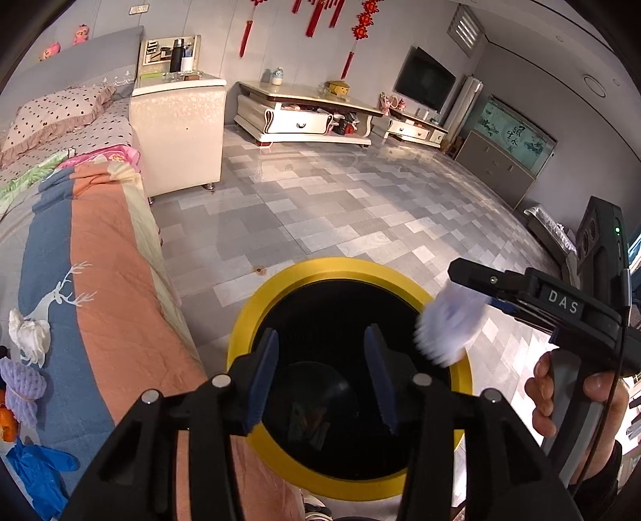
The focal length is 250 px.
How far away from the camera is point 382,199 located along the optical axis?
1.644 meters

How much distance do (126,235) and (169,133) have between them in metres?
0.864

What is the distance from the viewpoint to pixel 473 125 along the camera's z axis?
340.8cm

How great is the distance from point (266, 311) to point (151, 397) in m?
0.178

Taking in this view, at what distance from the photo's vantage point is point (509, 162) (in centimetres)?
299.7

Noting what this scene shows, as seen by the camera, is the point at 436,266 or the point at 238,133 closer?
the point at 436,266

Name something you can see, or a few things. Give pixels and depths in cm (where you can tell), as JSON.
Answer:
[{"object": "yellow-rimmed bin", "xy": [281, 281], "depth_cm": 26.0}, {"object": "tiled floor", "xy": [321, 200], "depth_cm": 138.8}, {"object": "bed", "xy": [104, 257]}]

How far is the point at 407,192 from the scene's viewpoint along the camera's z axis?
1.889 meters

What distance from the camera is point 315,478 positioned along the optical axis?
143 mm

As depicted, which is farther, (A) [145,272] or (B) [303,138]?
(B) [303,138]

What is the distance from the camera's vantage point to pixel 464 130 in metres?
3.600

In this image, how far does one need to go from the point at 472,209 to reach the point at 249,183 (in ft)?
7.567

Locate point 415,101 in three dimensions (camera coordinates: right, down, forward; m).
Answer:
(1.530, -2.757, 3.045)

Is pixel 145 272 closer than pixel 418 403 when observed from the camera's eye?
No

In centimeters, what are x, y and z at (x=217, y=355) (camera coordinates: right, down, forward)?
(-31.7, 25.2, 68.4)

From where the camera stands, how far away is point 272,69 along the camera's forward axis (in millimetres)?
1700

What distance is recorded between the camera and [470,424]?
60 millimetres

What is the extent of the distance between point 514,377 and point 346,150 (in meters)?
2.262
